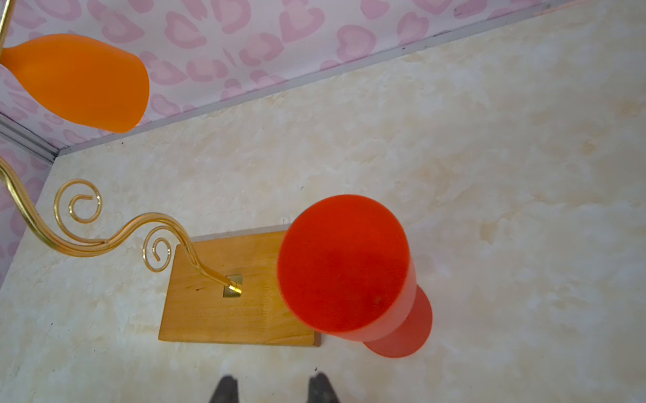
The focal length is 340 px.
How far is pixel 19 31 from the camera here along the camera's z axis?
1.619ft

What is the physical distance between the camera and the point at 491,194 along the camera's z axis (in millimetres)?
372

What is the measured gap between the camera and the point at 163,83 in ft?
1.920

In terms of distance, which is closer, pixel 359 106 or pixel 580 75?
pixel 580 75

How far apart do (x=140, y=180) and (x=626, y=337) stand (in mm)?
643

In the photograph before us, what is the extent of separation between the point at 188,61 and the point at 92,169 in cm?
32.7

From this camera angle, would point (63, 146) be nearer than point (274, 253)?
No

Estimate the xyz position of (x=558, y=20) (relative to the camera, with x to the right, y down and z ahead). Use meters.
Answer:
(0.254, -0.188, 0.426)

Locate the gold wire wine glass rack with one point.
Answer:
(78, 241)

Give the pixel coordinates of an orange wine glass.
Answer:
[78, 76]

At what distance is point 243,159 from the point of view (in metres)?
0.512

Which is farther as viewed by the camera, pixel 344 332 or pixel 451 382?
pixel 451 382

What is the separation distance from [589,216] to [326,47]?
367mm

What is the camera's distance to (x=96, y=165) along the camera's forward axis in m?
0.661

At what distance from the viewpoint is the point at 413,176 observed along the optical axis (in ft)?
1.337

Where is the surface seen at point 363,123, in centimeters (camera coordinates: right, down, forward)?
(4.9, -9.5, 46.1)

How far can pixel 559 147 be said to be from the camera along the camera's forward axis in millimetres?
369

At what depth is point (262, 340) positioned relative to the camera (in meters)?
0.362

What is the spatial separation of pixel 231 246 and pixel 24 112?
25.31 inches
